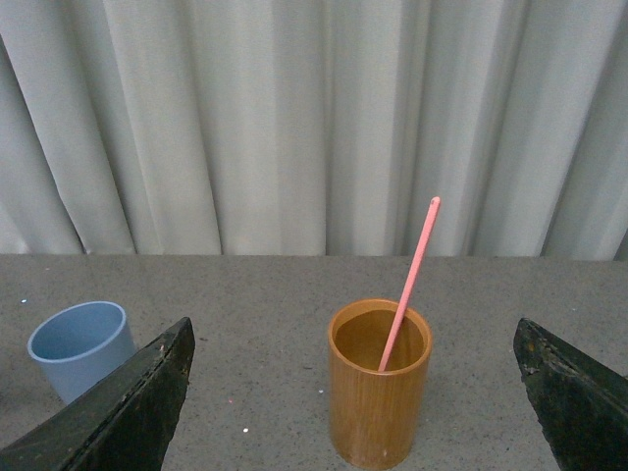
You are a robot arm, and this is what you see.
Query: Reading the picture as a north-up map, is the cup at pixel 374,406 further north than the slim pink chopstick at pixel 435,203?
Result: no
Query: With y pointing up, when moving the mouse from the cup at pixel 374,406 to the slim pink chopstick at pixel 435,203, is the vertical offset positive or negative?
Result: positive
